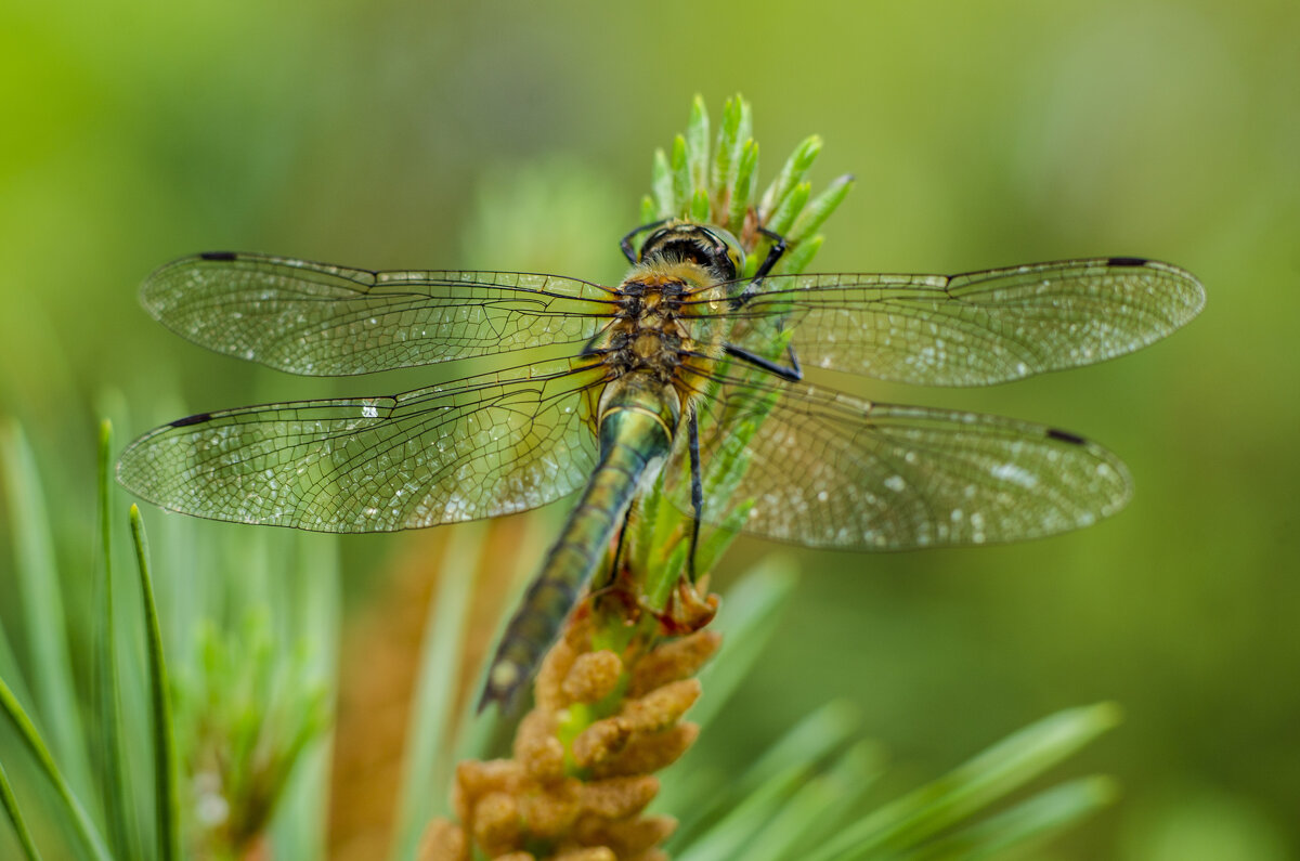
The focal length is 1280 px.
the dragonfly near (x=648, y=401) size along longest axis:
7 centimetres
